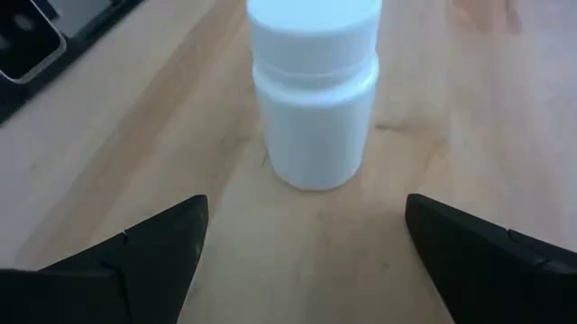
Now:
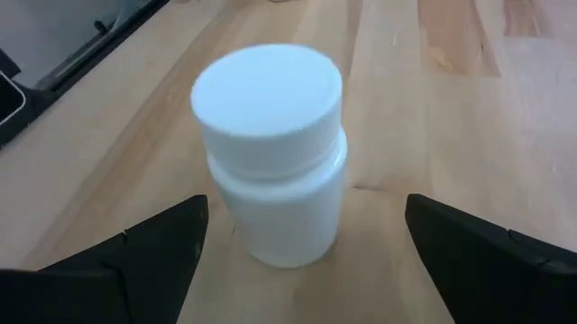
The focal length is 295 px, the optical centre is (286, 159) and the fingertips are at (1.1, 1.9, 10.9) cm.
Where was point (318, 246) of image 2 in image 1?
[343, 170]
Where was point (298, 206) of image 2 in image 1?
[329, 115]
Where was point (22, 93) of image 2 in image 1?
[60, 35]
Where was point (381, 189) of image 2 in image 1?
[402, 130]
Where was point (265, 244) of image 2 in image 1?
[294, 161]
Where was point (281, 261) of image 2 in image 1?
[306, 183]
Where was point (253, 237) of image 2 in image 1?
[283, 153]
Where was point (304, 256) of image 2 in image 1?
[328, 179]
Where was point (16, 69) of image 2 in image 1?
[54, 13]
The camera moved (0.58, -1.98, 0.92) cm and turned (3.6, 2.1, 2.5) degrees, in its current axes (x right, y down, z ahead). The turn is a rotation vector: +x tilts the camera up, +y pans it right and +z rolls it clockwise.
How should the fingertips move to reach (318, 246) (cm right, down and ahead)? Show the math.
Match in image 1: (343, 170)
Lens distortion: small
Without the rotation = (343, 170) rotated by (-3.6, -2.1, -2.5) degrees = (333, 186)
Disparity in y = 186 - 246 = -60 px
Pixels from centre = 186 - 159 = 27 px
Depth = (focal length × move down - pixels from centre × move ahead) / disparity = (295 × (-1.98) - 27 × 0.92) / (-60) = (-584.1 - 24.84) / (-60) = -608.94 / (-60) = 10.1 cm
Right of the camera = (x - centre x) × depth / focal length = (318 - 286) × 10.1 / 295 = 1.1 cm
Down from the camera = (y - centre y) × depth / focal length = (246 - 159) × 10.1 / 295 = 3.0 cm
Offset = (right, down, depth) - fingertips = (1.1, 3.0, 10.1) - (1.1, 1.9, 10.9) = (0.0, 1.1, -0.8) cm
Between the fingers? yes
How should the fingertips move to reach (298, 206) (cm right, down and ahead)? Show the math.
Match in image 1: (329, 115)
Lens distortion: small
Without the rotation = (329, 115) rotated by (-3.6, -2.1, -2.5) degrees = (316, 132)
Disparity in y = 132 - 206 = -74 px
Pixels from centre = 132 - 159 = -27 px
Depth = (focal length × move down - pixels from centre × move ahead) / disparity = (295 × (-1.98) - (-27) × 0.92) / (-74) = (-584.1 - (-24.84)) / (-74) = -559.26 / (-74) = 7.6 cm
Right of the camera = (x - centre x) × depth / focal length = (298 - 286) × 7.6 / 295 = 0.3 cm
Down from the camera = (y - centre y) × depth / focal length = (206 - 159) × 7.6 / 295 = 1.2 cm
Offset = (right, down, depth) - fingertips = (0.3, 1.2, 7.6) - (1.1, 1.9, 10.9) = (-0.8, -0.7, -3.3) cm
Between the fingers? maybe
